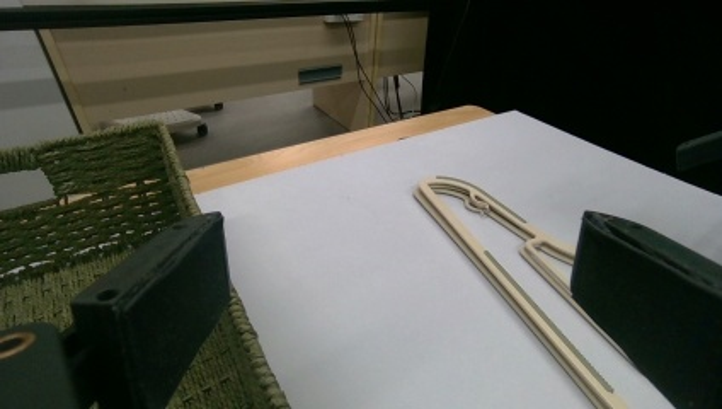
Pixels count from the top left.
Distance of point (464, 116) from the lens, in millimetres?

722 millimetres

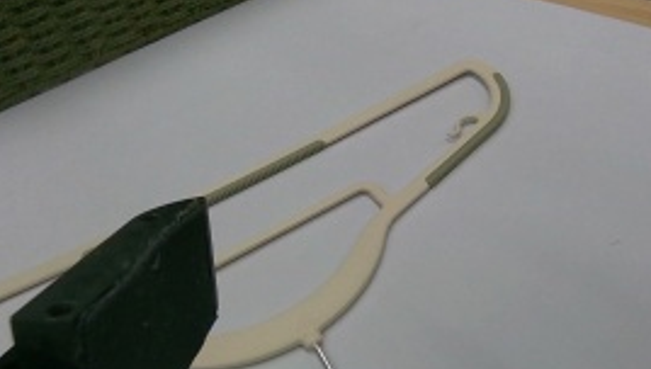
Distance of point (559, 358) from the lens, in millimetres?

205 millimetres

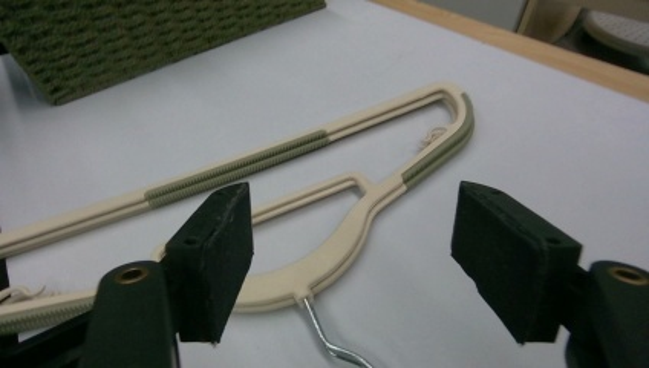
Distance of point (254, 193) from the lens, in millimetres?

257 millimetres

